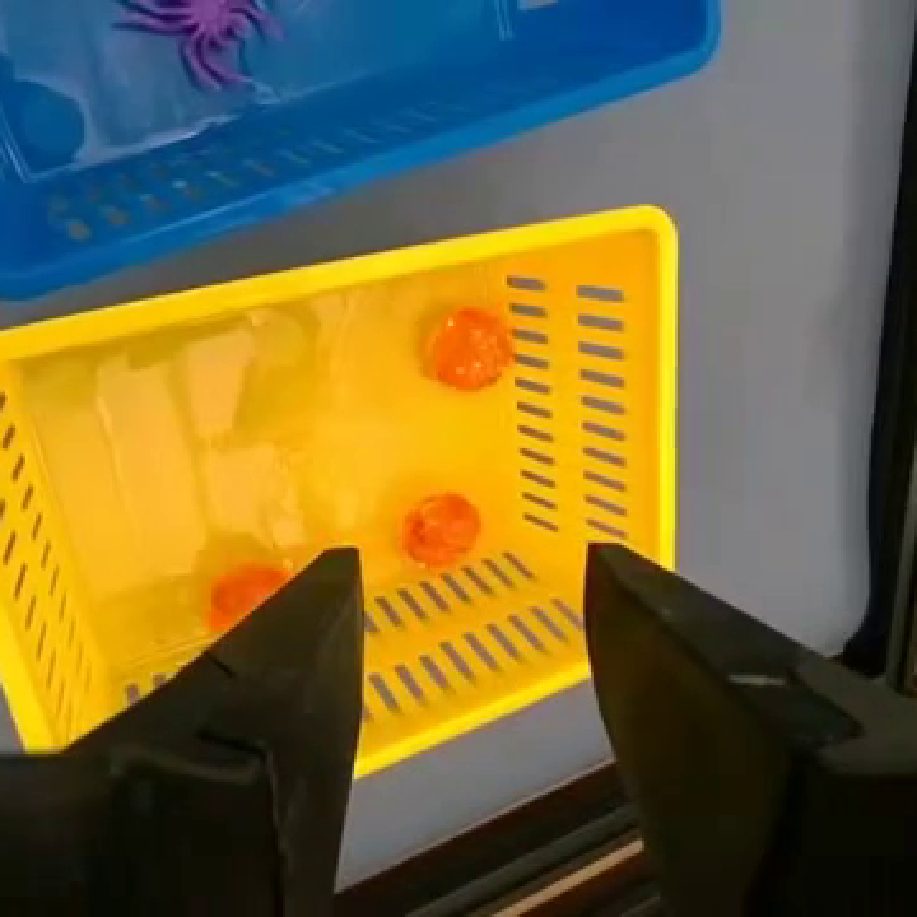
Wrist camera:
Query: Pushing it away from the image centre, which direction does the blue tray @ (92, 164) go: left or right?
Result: left
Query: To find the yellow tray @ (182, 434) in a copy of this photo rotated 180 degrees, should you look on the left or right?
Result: right
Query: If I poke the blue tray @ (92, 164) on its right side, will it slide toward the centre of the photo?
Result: no
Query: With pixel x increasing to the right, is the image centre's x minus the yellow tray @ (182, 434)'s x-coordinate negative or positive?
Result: positive
